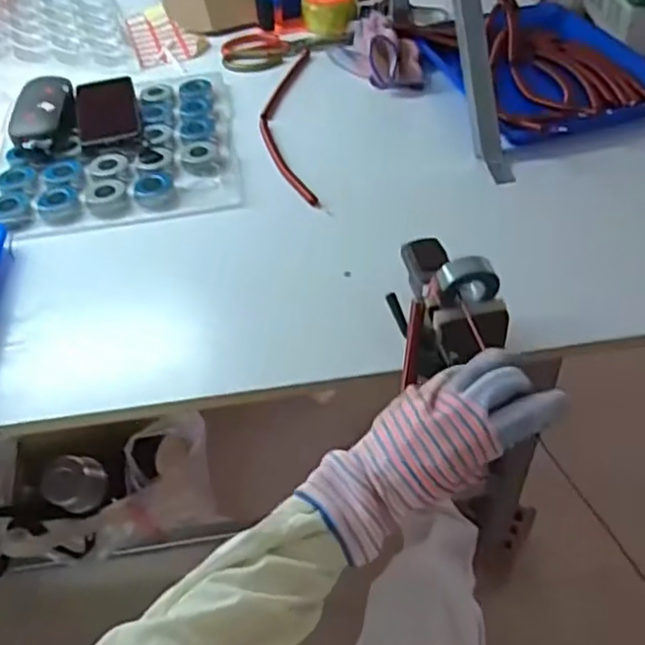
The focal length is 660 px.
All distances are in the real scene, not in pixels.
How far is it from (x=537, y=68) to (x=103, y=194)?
22.71 inches

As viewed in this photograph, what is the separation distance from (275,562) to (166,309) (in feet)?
1.44

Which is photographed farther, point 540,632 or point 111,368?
point 540,632

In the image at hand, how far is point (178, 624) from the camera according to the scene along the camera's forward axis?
350mm

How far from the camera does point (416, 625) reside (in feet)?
1.91

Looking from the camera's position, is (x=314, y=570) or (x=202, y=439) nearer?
(x=314, y=570)

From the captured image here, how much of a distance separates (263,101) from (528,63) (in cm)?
35.7

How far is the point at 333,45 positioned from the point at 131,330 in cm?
52.0

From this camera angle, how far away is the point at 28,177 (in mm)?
770

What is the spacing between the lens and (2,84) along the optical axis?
0.93 metres

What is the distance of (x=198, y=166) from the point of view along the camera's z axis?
2.539 ft

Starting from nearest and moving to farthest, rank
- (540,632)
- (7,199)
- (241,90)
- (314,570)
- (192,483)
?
1. (314,570)
2. (7,199)
3. (241,90)
4. (192,483)
5. (540,632)

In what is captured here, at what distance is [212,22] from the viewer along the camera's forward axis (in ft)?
3.36

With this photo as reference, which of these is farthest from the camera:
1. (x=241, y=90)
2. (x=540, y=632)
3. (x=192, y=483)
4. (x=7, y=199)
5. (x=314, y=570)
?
(x=540, y=632)

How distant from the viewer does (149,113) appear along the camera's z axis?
84.9 centimetres

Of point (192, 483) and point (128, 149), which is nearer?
point (128, 149)

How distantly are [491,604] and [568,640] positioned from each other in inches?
5.37

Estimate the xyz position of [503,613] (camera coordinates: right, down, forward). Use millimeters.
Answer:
(323, 517, 1170)

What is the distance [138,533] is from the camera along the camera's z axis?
0.95 meters

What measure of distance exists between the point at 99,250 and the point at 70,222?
0.05 metres

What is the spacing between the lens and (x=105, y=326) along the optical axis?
736 millimetres

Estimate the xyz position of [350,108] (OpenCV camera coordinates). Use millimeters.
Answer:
(37, -279, 857)

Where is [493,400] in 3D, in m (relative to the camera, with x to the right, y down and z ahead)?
(0.097, 0.044, 0.374)
